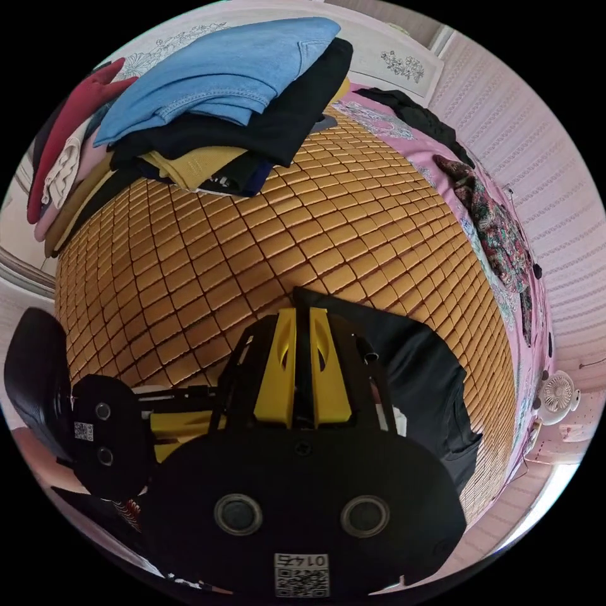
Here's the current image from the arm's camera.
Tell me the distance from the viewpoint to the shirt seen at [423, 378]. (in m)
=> About 0.205 metres.
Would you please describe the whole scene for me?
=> A fisheye view shows a black and yellow gripper over a tan, grid-patterned surface, with a black garment lying beside it. Folded clothes, including a light blue item on top, are stacked at the far side, and more fabric lies along the right. A small fan and pale patterned walls or curtains can be seen in the background.
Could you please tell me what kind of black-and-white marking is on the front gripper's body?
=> A QR-style code label
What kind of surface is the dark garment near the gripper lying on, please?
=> It is lying on a tan surface made up of a grid of small rectangular tiles, like a mat.
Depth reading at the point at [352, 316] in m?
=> About 0.213 metres.
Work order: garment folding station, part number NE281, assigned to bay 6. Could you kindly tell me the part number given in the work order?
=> The part number in the work order is NE281.
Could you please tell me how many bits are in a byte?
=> Eight bits
